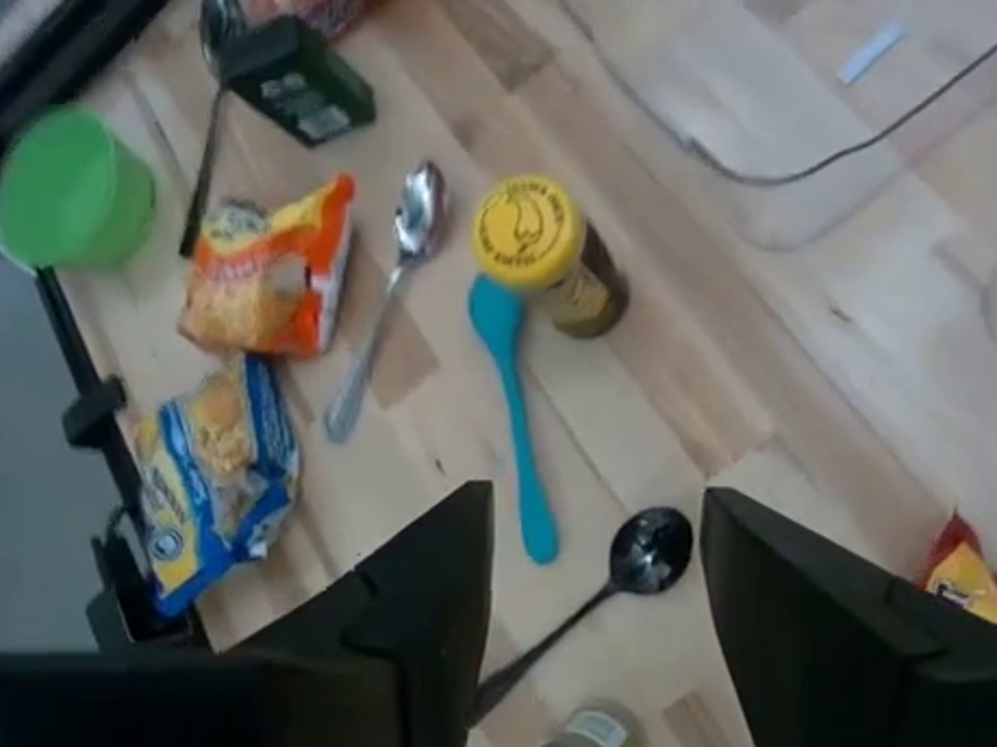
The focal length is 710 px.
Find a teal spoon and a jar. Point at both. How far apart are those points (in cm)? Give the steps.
Teal spoon: at (502, 337), depth ~ 40.2 cm
Jar: at (537, 242), depth ~ 29.8 cm
Gap across the image ~ 3.7 cm
Depth gap = 40.2 - 29.8 = 10.4 cm
Straight-line distance = sqrt(gap across the image**2 + depth gap**2) = sqrt(3.7**2 + 10.4**2) = 11.0 cm
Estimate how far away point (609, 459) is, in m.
0.38
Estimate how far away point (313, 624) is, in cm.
6.3
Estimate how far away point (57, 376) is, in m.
0.55
